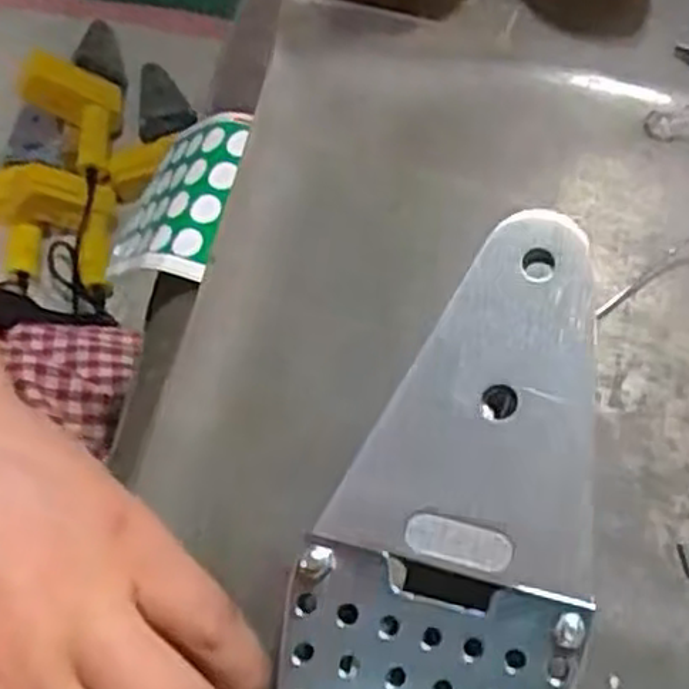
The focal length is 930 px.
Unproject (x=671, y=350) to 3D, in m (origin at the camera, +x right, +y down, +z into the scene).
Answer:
(0.100, 0.002, 0.270)

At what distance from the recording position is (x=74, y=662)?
20.8 centimetres

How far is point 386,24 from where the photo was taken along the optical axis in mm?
319

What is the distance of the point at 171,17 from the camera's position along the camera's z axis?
1296mm

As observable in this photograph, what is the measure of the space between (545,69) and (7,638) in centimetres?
22.6

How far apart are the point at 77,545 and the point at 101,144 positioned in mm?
1069

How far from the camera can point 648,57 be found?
1.009ft

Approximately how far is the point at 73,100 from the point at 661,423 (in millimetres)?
1085

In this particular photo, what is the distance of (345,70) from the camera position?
0.315 metres

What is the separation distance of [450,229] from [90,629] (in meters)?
0.156

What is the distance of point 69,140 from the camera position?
1228mm

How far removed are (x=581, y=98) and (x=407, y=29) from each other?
6.5 cm

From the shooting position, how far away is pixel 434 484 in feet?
0.723

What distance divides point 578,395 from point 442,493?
0.134ft

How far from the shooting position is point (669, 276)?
0.278m

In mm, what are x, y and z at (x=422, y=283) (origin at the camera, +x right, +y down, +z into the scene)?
(25, -19, 289)

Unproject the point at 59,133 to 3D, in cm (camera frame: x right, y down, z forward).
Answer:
(-33.5, -25.5, 122.7)

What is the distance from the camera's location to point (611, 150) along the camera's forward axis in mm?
298
